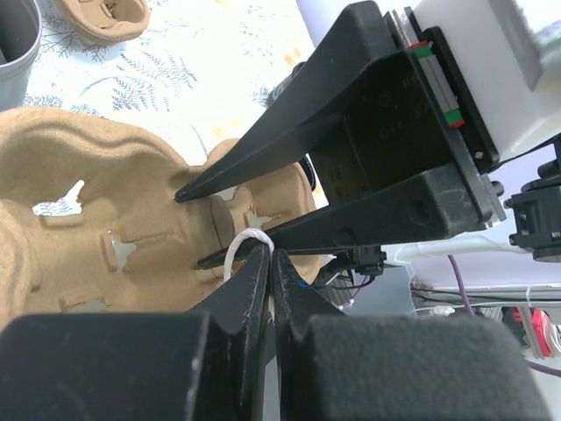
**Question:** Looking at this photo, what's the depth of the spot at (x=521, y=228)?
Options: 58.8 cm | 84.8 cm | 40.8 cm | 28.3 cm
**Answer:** 40.8 cm

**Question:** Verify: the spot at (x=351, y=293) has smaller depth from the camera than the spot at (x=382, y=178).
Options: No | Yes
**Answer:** No

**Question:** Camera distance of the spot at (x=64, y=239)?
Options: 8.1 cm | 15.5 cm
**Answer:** 15.5 cm

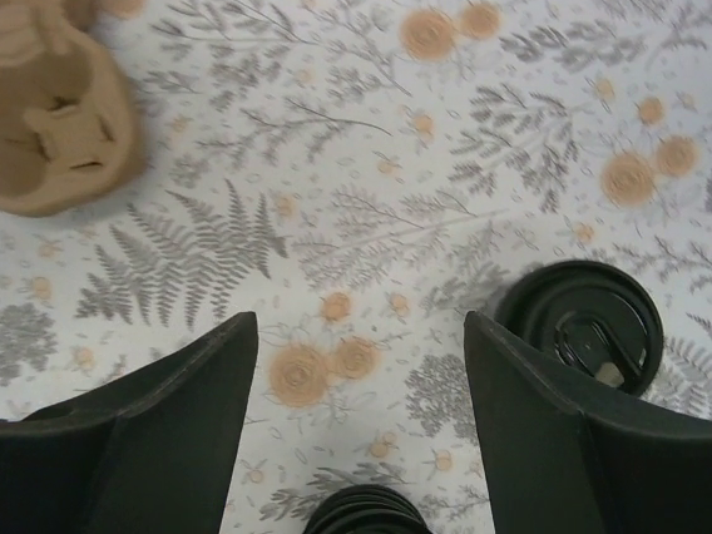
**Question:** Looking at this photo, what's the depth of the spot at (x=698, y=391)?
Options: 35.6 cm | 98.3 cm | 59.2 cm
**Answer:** 35.6 cm

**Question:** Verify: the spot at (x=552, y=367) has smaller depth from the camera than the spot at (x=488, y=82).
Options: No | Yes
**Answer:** Yes

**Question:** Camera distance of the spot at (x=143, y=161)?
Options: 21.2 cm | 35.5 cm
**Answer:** 35.5 cm

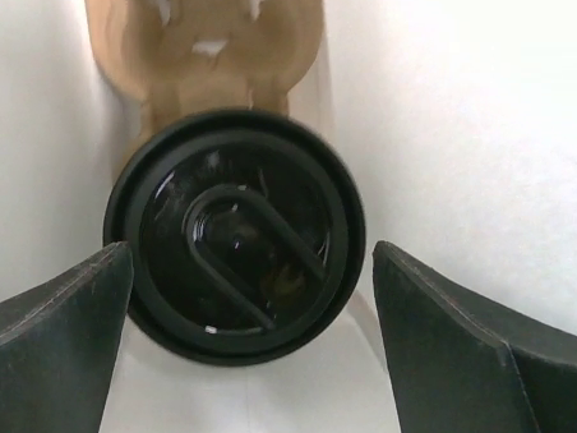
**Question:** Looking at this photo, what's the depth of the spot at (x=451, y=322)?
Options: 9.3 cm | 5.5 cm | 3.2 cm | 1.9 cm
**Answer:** 9.3 cm

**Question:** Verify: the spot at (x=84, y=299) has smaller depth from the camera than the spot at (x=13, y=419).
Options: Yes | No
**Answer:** No

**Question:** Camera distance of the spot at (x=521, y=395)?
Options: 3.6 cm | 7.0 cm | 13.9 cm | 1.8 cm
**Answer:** 7.0 cm

